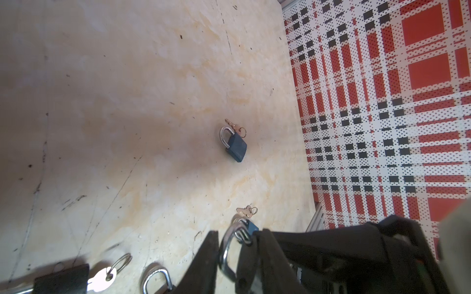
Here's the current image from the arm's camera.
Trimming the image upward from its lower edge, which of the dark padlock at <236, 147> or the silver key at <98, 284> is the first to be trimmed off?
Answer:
the silver key
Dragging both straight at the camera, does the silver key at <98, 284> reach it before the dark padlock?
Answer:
yes
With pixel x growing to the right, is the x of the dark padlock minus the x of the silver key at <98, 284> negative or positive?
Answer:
positive
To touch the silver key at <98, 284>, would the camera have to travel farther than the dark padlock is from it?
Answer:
no
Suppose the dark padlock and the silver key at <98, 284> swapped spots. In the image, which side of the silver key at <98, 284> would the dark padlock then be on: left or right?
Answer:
left
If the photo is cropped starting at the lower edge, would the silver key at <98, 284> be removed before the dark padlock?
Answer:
yes
